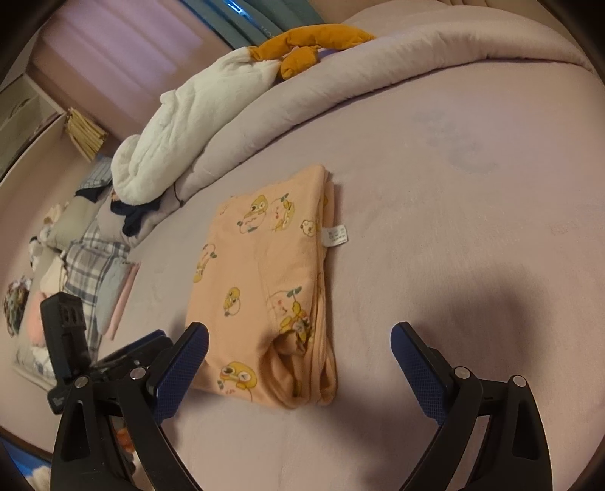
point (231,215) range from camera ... 0.263 m
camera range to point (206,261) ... 0.238 m
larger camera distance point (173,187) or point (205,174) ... Point (173,187)
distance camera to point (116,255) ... 0.770 m
